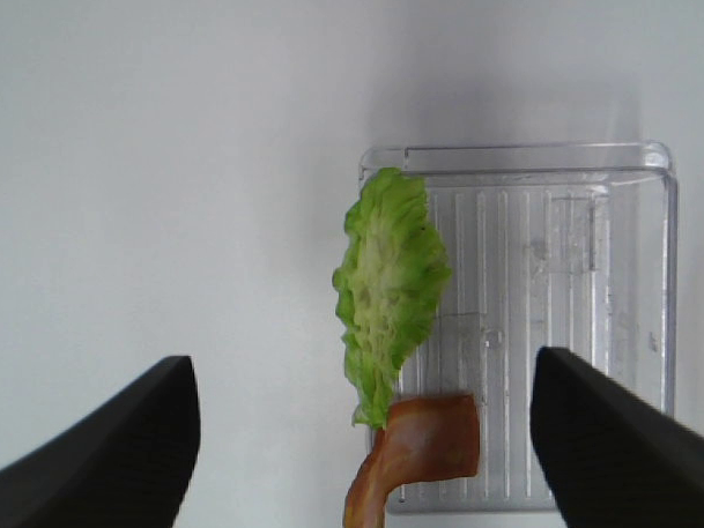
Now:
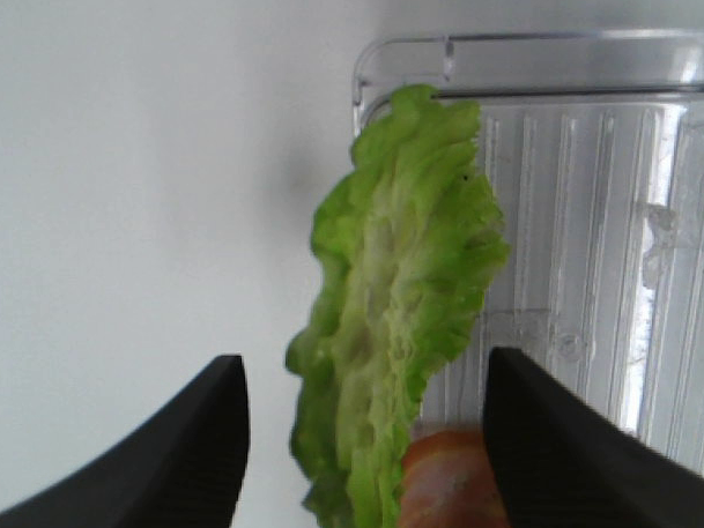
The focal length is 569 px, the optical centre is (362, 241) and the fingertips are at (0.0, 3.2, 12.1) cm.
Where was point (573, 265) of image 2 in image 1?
[491, 284]
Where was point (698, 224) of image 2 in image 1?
[562, 258]
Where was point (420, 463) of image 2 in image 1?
[400, 419]
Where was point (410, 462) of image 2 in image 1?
[393, 416]
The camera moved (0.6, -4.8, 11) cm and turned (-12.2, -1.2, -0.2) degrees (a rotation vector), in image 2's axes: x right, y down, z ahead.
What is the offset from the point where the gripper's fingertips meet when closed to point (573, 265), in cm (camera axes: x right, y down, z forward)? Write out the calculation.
Same point in image 1: (491, 284)
Lens distortion: small
With the camera's turn undone = (491, 284) rotated by (12.2, 1.2, 0.2) degrees = (505, 163)
Disparity in y = 163 - 265 = -102 px
Pixels from centre = 163 - 241 = -78 px
Depth = (focal length * move down - pixels from centre * move ahead) / disparity = (569 * (-4.8) - (-78) * 11) / (-102) = (-2731.2 - (-858)) / (-102) = -1873.2 / (-102) = 18.4 cm
Right of the camera = (x - centre x) * depth / focal length = (573 - 362) * 18.4 / 569 = 6.8 cm
Down from the camera = (y - centre y) * depth / focal length = (265 - 241) * 18.4 / 569 = 0.8 cm
From the fingertips = (right, down, depth) - fingertips = (6.8, 0.8, 18.4) - (0.0, 3.2, 12.1) = (6.8, -2.4, 6.3) cm
Is that point where the fingertips would close? no
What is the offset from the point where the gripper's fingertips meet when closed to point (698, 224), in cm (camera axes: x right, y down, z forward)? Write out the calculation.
Same point in image 1: (562, 258)
Lens distortion: small
With the camera's turn undone = (562, 258) rotated by (12.2, 1.2, 0.2) degrees = (579, 136)
Disparity in x = 579 - 698 = -119 px
Pixels from centre = 579 - 362 = 217 px
Depth = (focal length * move right - pixels from centre * move ahead) / disparity = (569 * 0.6 - 217 * 11) / (-119) = (341.4 - 2387) / (-119) = -2045.6 / (-119) = 17.2 cm
Right of the camera = (x - centre x) * depth / focal length = (698 - 362) * 17.2 / 569 = 10.2 cm
Down from the camera = (y - centre y) * depth / focal length = (224 - 241) * 17.2 / 569 = -0.5 cm
From the fingertips = (right, down, depth) - fingertips = (10.2, -0.5, 17.2) - (0.0, 3.2, 12.1) = (10.2, -3.7, 5.1) cm
Is that point where the fingertips would close? no
